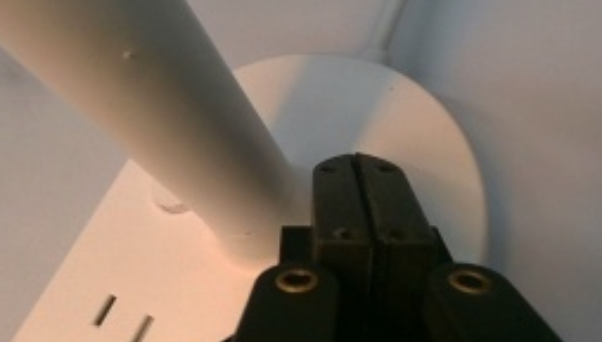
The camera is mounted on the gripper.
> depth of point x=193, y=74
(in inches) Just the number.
2.8
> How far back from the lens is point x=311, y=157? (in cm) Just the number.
12.4
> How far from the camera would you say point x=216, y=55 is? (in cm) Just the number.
7.7
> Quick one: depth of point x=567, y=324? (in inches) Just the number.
4.7
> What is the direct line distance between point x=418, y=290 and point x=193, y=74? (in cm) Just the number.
4.3
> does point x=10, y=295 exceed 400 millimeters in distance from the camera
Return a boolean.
False
